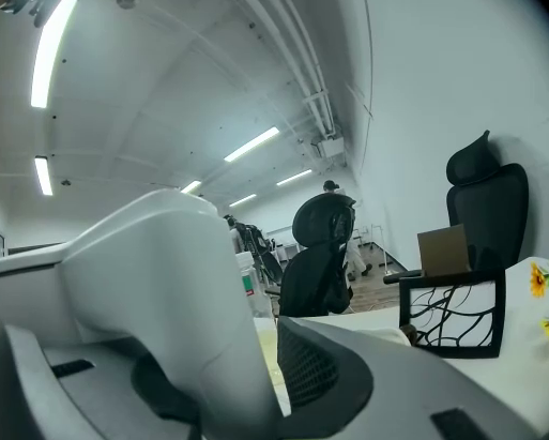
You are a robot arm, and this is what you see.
What distance is point (127,157) from the camera at? Roughly is fine.

9 feet

farther from camera: point (242,211) or the white handle at (165,273)?

point (242,211)

How far apart are the white handle at (165,273) and point (120,143) in real space, point to point? Roughly is fine.

14 feet

Estimate the true distance between point (386,273) and point (310,194). Roughly is fine.

12 feet

how far away is point (310,194) from the camera in this shot
Roughly is fine.

18 feet

